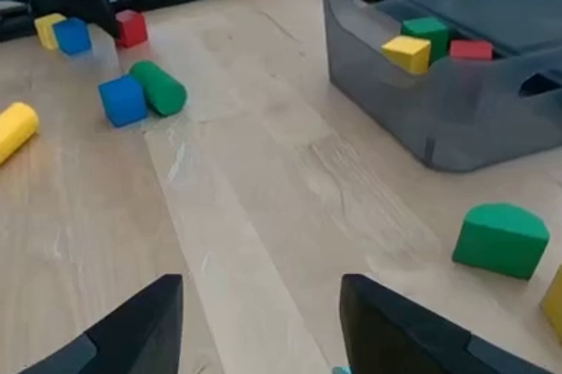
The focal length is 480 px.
Out of the green block at [503, 234] and the blue cube at [121, 90], which is closer in? Answer: green block
Tell me how far into the scene the green cylinder sits, measured from the camera. In inches, please. Number only. Answer: 15.8
How wide does the hand have to open to take the blue cube at [121, 90]? In inches, please. Number only. Answer: 1.3
